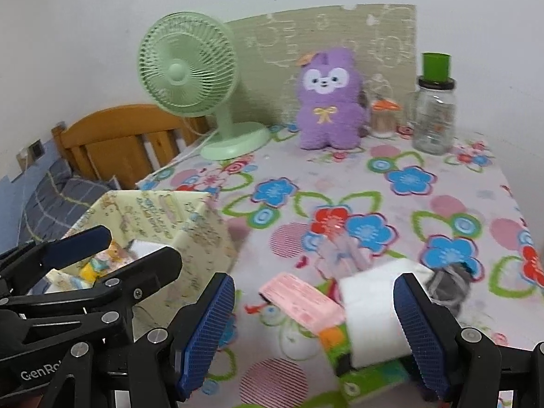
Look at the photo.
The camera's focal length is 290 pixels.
Which side edge of the image, right or left, would the small orange-lidded jar near column 382, row 115 reach if pushed sideways along the longest route out? left
Suppose you trimmed away the left half of the picture. Would most of the small orange-lidded jar near column 382, row 115 remain? yes
